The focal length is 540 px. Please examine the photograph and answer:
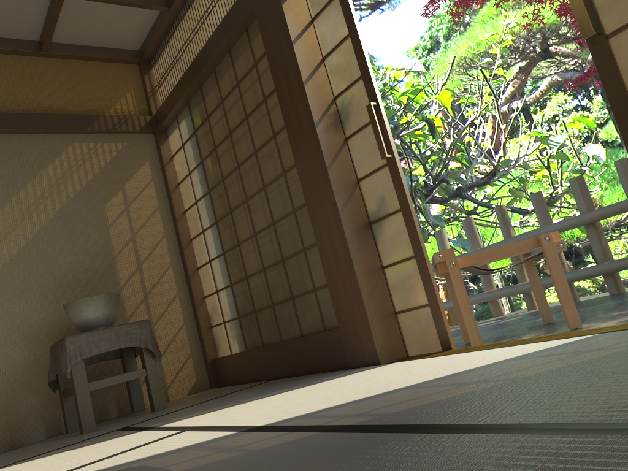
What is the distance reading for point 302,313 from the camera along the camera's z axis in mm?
3397

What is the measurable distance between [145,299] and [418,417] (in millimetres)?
3425

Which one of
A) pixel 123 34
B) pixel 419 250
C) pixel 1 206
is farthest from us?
pixel 123 34

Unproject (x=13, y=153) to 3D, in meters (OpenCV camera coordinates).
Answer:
(-2.24, -0.62, 4.06)

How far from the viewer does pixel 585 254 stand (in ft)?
25.2

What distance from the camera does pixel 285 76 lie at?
10.2ft

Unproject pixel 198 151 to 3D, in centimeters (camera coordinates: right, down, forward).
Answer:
(-91, -66, 430)

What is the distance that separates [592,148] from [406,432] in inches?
301

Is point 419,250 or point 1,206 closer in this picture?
point 419,250

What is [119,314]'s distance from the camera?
4.16 meters

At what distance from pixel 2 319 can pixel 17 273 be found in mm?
333

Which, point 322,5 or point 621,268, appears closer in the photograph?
point 322,5

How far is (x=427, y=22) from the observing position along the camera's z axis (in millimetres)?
8875

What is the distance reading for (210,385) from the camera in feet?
14.4

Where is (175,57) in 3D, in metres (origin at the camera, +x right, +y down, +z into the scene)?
(-1.13, -1.45, 4.44)

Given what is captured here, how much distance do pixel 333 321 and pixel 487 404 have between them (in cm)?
197

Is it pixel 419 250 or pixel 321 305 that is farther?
pixel 321 305

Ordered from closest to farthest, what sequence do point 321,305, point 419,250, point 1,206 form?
1. point 419,250
2. point 321,305
3. point 1,206

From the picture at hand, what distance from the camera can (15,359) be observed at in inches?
145

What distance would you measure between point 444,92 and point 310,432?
808 centimetres

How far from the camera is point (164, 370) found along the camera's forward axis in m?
4.23

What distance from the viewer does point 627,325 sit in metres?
1.90

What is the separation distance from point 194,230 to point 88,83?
59.7 inches
